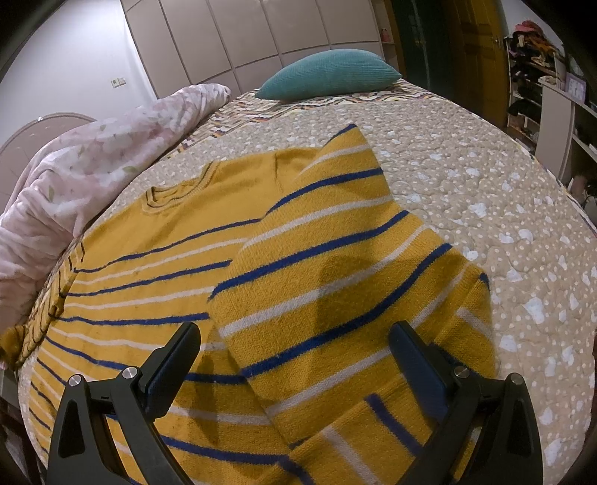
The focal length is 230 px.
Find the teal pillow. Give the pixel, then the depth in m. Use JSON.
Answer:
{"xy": [328, 80], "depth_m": 0.490}

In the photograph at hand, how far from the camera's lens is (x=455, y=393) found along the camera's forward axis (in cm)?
5.0

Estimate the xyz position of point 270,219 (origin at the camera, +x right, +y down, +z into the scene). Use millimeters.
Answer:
(-14, -23, 135)

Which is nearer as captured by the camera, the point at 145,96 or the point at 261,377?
the point at 261,377

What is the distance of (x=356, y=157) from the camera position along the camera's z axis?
0.155m

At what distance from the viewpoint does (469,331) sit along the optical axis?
0.274 ft

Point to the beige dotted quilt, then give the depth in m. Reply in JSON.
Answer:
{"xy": [485, 186], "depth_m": 0.152}

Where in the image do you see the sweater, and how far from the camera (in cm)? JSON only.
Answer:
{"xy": [157, 269], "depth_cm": 18.5}

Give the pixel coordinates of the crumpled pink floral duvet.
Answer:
(94, 156)

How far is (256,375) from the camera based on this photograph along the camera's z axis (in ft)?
0.300

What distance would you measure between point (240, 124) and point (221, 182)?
38.3 centimetres

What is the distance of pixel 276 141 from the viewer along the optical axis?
32.7cm

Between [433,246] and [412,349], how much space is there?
66mm

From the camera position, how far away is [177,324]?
137 mm

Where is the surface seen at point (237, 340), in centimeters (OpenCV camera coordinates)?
(-2.6, 3.8, 9.7)

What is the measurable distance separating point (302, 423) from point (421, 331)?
71 millimetres

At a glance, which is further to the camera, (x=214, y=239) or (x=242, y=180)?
(x=242, y=180)

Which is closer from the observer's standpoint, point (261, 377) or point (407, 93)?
point (261, 377)

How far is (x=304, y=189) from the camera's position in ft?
0.465

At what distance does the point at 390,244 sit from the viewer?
0.407 feet

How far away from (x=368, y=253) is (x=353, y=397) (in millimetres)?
74
